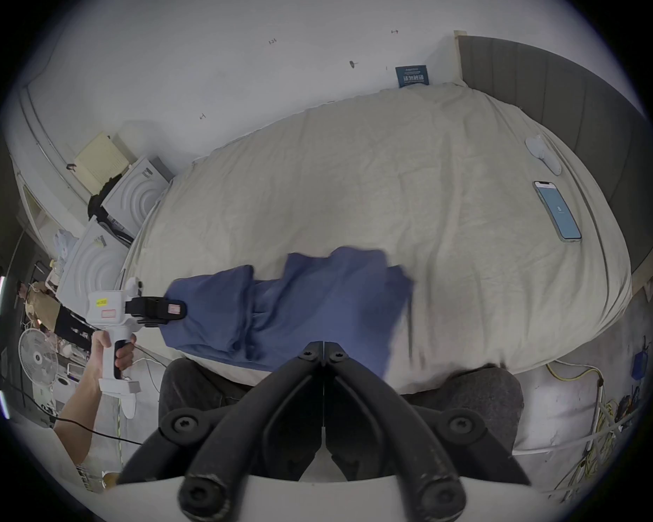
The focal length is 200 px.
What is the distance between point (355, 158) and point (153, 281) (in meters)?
0.704

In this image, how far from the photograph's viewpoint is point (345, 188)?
15.01 inches

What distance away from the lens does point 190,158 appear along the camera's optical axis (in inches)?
46.66

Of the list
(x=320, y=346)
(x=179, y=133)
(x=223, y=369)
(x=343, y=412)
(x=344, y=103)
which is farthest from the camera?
(x=179, y=133)

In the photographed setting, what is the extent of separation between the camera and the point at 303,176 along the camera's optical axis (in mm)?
452

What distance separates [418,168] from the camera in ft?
1.139

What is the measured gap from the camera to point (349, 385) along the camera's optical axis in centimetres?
6.8

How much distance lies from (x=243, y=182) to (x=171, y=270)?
342mm

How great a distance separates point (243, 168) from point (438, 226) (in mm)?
646

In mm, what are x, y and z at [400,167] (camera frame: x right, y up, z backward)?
(153, 193, -364)

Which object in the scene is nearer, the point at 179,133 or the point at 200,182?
the point at 200,182

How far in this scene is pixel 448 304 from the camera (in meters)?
0.219

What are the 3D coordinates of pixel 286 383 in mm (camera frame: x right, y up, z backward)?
(-15, -48, -67)

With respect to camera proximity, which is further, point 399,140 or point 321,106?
point 321,106

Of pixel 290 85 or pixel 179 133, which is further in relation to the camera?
pixel 179 133

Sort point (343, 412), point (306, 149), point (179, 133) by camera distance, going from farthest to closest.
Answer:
1. point (179, 133)
2. point (306, 149)
3. point (343, 412)

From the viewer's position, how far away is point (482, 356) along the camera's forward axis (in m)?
0.175

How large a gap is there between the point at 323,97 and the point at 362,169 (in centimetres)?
84.7

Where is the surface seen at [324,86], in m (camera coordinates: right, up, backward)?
(-0.003, 0.938, -0.800)

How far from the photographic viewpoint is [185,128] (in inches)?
37.92

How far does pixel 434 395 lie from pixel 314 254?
0.890 ft

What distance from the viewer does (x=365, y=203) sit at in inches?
13.58

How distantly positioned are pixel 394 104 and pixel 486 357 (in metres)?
0.805
